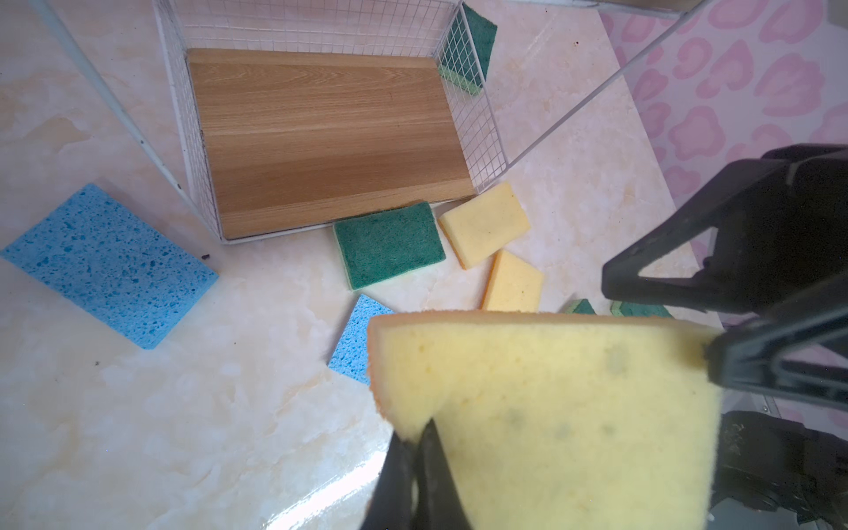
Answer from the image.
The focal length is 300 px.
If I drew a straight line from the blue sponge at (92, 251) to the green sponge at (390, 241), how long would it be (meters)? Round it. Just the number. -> 0.25
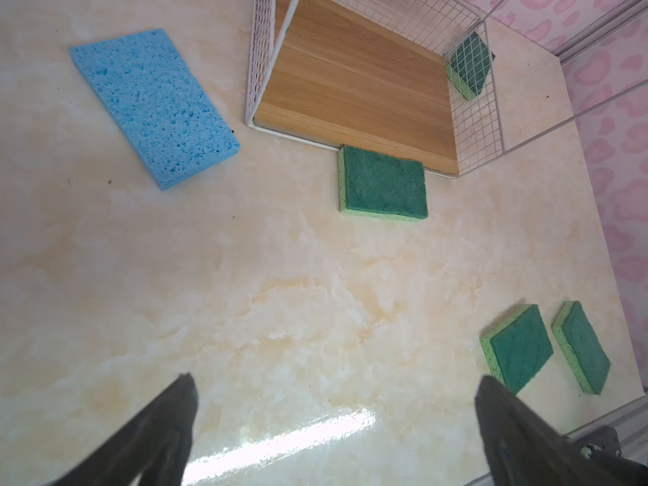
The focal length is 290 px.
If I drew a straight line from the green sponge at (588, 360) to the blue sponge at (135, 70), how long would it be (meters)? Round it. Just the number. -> 0.68
